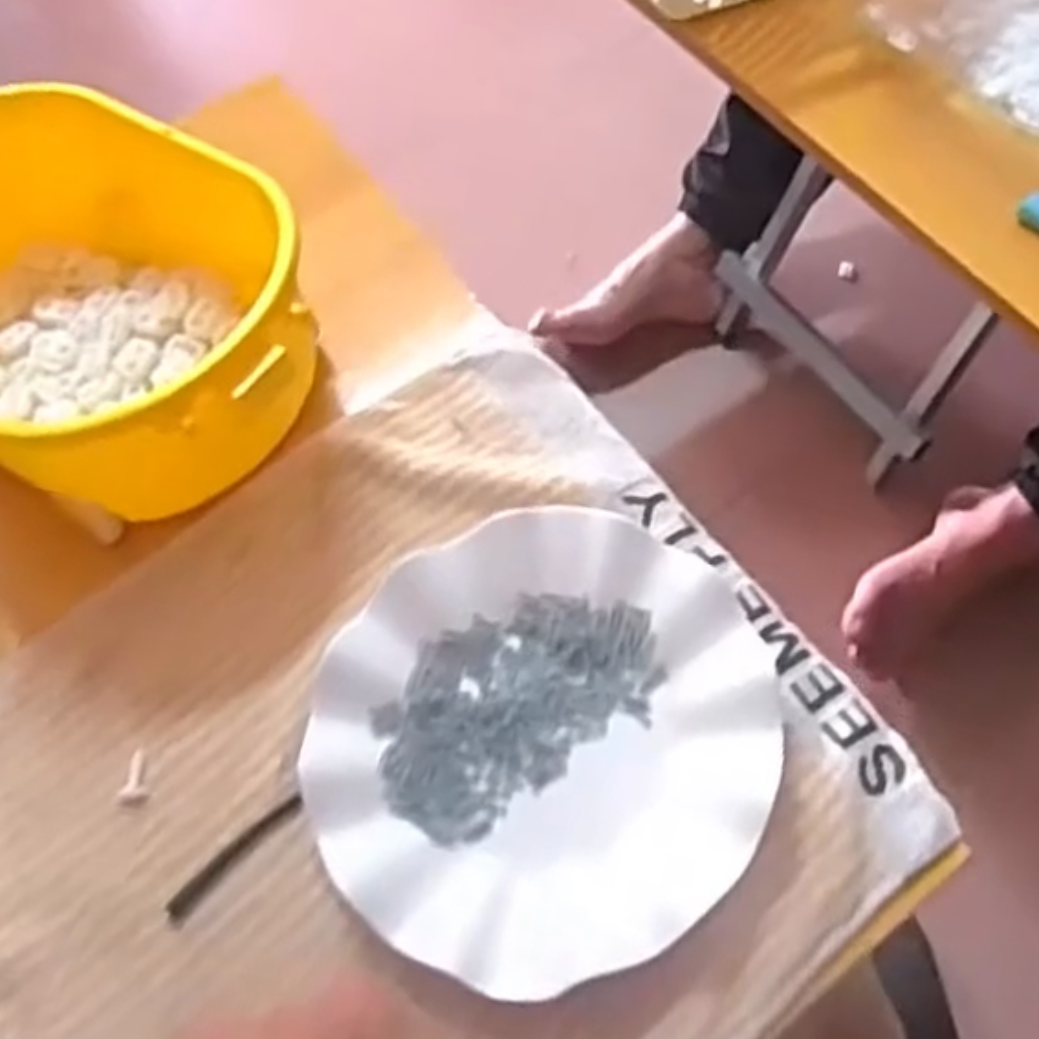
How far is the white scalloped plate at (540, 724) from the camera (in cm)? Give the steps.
Edges: (540, 506), (540, 1003)
Physical size: about 20.0 cm
Size in pixels = 1003 - 506 = 497 px
Focal length: about 1210 px
Distance = focal length * physical size / size in pixels = 1210 * 20.0 / 497 = 48.7 cm
